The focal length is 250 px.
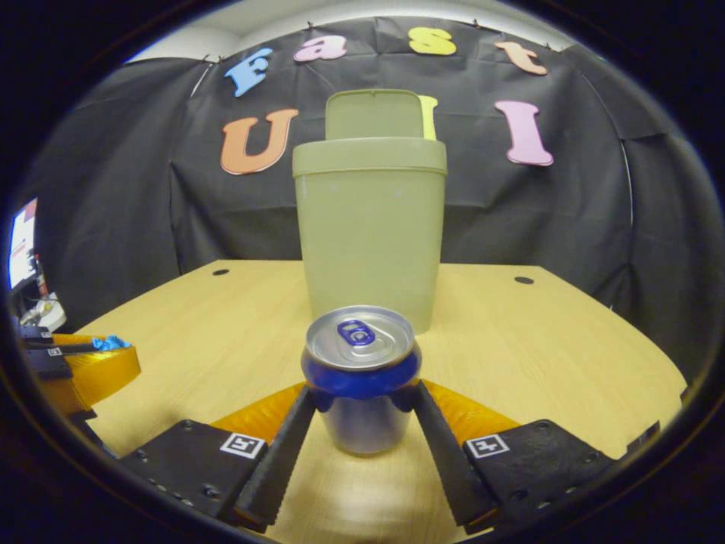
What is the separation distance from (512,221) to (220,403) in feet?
2.79

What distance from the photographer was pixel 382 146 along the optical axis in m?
0.25

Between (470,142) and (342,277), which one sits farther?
(470,142)

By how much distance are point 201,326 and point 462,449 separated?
45.9 centimetres

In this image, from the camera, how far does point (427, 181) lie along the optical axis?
26.4 centimetres

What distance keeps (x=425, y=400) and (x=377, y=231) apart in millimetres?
228

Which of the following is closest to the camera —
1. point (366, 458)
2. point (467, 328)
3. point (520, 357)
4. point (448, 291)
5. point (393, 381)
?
point (393, 381)

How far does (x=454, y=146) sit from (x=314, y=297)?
0.67 meters

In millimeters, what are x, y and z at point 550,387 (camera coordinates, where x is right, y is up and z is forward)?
(221, -152, 185)

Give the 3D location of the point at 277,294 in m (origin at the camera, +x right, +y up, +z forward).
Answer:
(-0.188, -0.055, 0.510)

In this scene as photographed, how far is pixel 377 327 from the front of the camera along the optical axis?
122 mm

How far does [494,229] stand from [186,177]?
119.3 cm

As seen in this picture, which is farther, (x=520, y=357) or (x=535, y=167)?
(x=535, y=167)

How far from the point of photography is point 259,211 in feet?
2.57

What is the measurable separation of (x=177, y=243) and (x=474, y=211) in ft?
3.80

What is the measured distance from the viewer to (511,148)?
1.829 ft

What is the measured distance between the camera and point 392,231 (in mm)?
293

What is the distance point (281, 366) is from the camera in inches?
10.75

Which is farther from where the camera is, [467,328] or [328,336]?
[467,328]

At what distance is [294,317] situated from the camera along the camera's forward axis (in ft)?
1.33

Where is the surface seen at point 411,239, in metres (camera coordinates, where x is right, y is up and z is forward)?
(0.062, 0.047, 0.295)

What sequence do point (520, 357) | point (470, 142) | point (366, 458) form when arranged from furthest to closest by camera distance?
point (470, 142) > point (520, 357) > point (366, 458)

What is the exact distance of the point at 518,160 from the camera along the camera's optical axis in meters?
0.56
